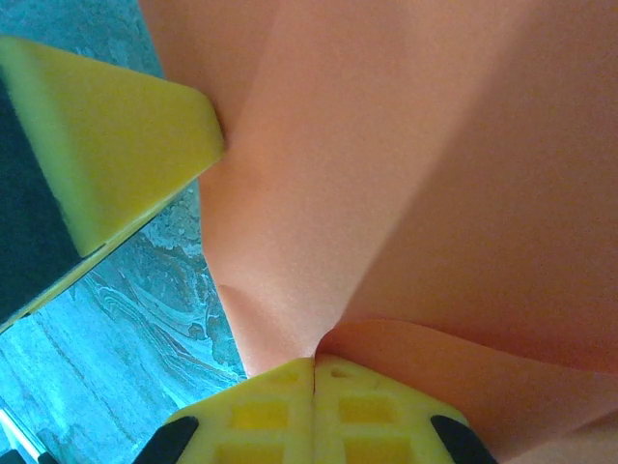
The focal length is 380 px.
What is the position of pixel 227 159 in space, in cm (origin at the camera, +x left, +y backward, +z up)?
(2.0, -9.0, 1.8)

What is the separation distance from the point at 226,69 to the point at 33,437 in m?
0.534

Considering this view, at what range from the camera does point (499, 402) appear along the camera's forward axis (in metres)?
0.065

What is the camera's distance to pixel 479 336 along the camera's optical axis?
6.7cm

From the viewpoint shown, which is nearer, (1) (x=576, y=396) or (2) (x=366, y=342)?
(1) (x=576, y=396)

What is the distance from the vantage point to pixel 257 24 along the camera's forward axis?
0.239 feet

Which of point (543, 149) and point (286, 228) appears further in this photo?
point (286, 228)

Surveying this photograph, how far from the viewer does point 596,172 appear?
0.049m

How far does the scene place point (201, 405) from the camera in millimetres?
68

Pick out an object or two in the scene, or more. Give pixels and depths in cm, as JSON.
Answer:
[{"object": "paper", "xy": [435, 174], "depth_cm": 6.2}]

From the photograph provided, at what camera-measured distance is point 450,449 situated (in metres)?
0.054

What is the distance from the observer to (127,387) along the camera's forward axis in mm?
185

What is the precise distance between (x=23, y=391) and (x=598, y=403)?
473 millimetres

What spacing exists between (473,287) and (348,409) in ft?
0.106

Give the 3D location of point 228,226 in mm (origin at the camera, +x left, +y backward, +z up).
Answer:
(21, -98, 2)

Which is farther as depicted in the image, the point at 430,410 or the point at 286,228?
the point at 286,228

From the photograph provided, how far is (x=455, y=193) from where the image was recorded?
0.201 feet

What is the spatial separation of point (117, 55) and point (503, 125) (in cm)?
10.0
